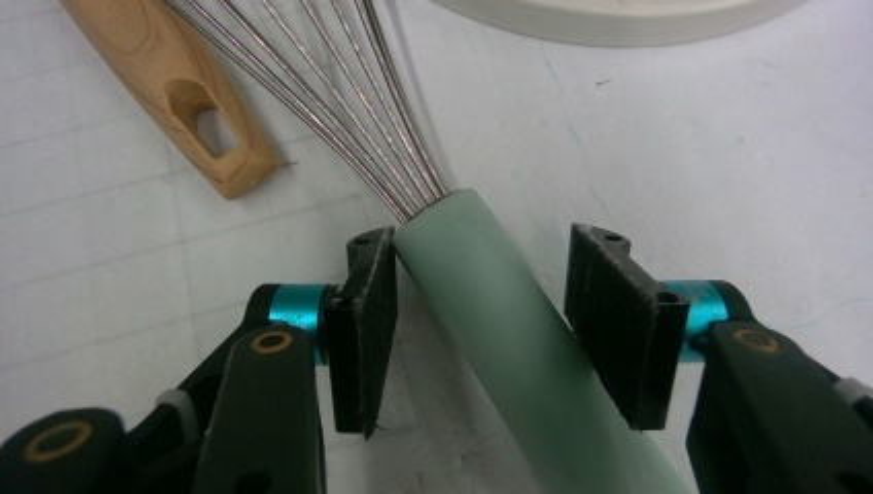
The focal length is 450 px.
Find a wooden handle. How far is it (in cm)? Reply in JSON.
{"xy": [153, 50], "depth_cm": 10.7}
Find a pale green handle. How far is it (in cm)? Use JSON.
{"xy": [589, 455], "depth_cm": 7.5}
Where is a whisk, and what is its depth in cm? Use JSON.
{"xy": [505, 324], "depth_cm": 9.0}
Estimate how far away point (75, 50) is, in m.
0.125
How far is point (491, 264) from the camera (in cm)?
9.2
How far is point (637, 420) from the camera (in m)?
0.068
